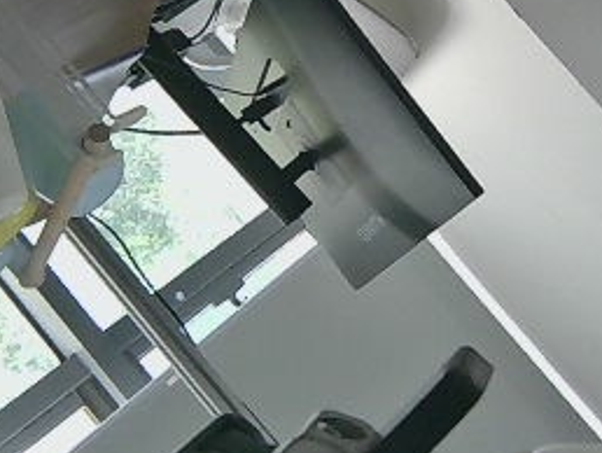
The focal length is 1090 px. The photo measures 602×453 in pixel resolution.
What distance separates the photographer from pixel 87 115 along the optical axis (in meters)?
0.63

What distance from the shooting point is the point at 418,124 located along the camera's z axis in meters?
1.02

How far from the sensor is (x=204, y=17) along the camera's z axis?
1547mm

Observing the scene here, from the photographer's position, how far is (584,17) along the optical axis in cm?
240.4

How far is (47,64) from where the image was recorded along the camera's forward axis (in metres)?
0.64

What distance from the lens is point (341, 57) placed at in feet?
3.50
